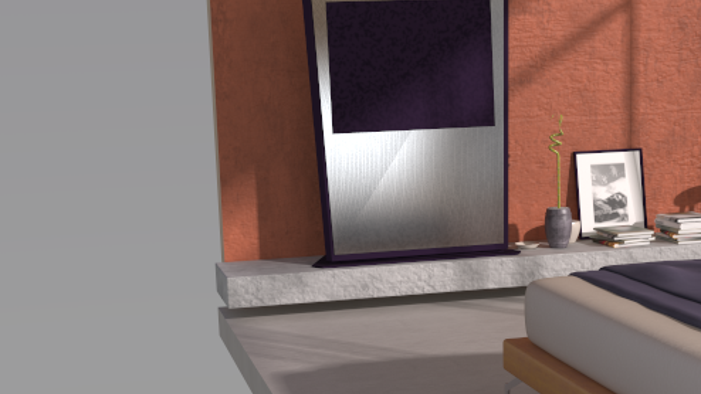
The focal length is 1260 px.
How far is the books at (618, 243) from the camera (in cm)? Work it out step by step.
Endpoints: (592, 242), (651, 242)
Physical size: about 36.1 cm
Apparent size = 651 - 592 = 59 px
Depth = focal length * physical size / apparent size = 1260 * 36.1 / 59 = 770.9 cm
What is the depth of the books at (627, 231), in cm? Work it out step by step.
Endpoints: (593, 232), (653, 231)
Physical size: about 37.2 cm
Apparent size = sqrt((653 - 593)^2 + (232 - 231)^2) = 60 px
Depth = focal length * physical size / apparent size = 1260 * 37.2 / 60 = 781.2 cm
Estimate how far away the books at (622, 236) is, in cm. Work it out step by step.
Endpoints: (592, 236), (653, 236)
Physical size: about 37.3 cm
Apparent size = 653 - 592 = 61 px
Depth = focal length * physical size / apparent size = 1260 * 37.3 / 61 = 770.5 cm
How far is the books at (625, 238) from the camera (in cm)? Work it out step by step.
Endpoints: (590, 239), (653, 238)
Physical size: about 38.9 cm
Apparent size = sqrt((653 - 590)^2 + (239 - 238)^2) = 63 px
Depth = focal length * physical size / apparent size = 1260 * 38.9 / 63 = 778.0 cm
